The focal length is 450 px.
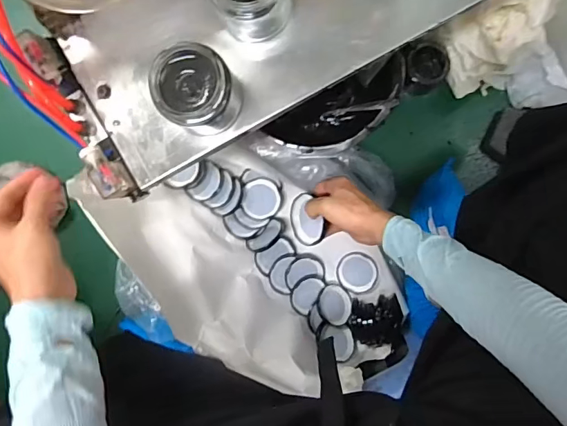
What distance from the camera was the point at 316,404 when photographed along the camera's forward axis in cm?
46.4

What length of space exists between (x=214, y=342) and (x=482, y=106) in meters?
0.55

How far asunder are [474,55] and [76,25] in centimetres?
51.1

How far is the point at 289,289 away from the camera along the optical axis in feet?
2.31

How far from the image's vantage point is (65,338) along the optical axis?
1.158ft

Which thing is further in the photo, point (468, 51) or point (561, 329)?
point (468, 51)

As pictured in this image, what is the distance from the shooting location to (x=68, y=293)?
1.229 ft

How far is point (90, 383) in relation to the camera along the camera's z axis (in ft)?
1.17

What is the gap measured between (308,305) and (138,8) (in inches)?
18.46

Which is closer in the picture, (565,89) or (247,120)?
(247,120)

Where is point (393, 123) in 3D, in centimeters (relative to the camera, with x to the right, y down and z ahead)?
(18.1, -14.7, 73.0)

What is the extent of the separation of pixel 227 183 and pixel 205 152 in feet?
0.89

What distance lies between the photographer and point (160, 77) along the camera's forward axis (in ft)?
1.20

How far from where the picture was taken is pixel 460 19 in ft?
2.01

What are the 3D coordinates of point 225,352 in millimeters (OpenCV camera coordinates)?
(-78, 190, 609)

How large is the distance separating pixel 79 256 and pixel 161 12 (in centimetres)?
41.6

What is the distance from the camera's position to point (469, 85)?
0.68 metres

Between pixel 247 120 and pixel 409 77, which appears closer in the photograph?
pixel 247 120

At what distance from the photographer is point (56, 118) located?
39.4 cm

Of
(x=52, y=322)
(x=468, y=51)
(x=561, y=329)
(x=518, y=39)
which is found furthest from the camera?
(x=468, y=51)

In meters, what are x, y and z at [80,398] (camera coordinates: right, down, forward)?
(-0.153, 0.141, 0.345)

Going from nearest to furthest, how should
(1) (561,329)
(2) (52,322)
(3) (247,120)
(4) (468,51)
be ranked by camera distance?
1. (1) (561,329)
2. (2) (52,322)
3. (3) (247,120)
4. (4) (468,51)

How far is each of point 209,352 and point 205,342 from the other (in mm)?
14
